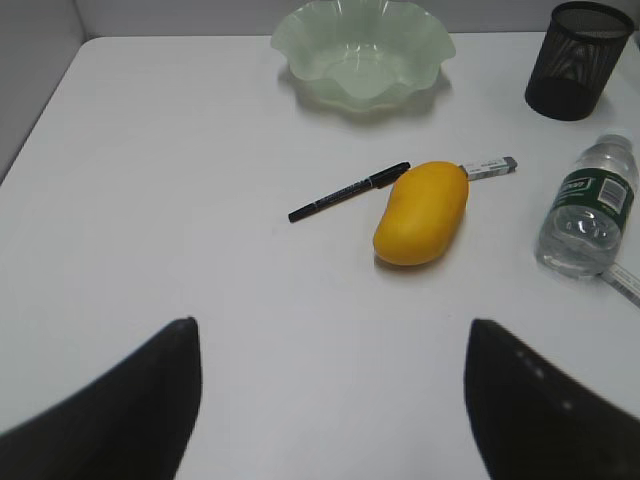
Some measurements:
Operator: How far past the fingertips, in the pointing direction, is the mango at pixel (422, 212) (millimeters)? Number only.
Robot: 276
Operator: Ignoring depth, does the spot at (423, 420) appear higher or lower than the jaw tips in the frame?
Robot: lower
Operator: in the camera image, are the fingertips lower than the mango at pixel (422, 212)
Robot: yes
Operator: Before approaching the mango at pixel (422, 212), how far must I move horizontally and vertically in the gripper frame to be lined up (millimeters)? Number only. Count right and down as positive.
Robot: (+79, +64)
